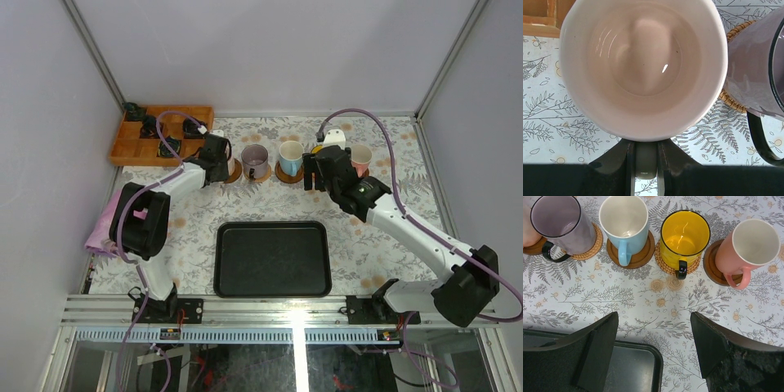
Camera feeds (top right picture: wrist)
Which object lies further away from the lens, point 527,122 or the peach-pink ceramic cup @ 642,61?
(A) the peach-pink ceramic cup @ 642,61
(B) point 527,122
(B) point 527,122
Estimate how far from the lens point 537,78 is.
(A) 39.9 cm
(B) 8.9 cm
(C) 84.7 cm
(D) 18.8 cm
(D) 18.8 cm
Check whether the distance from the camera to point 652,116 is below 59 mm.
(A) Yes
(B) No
(B) No
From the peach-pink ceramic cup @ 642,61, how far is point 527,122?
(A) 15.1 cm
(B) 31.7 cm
(A) 15.1 cm
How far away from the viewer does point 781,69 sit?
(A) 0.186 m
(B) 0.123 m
(A) 0.186 m
